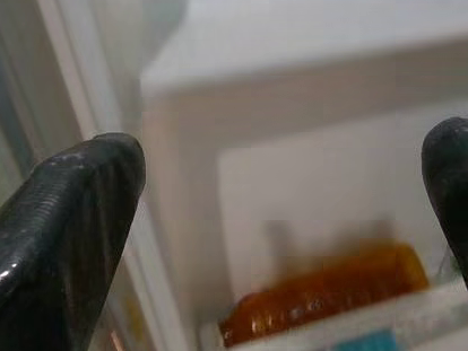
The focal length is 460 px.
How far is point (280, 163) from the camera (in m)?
0.338
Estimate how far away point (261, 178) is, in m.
0.342
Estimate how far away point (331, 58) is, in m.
0.227
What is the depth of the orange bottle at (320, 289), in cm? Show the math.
Actual size ≈ 17.9 cm
Edges: (223, 319), (418, 261)
Apparent size = √((418 - 223)² + (319 - 261)²) = 203 px
Depth = focal length × actual size / apparent size = 460 × 17.9 / 203 = 40.6 cm
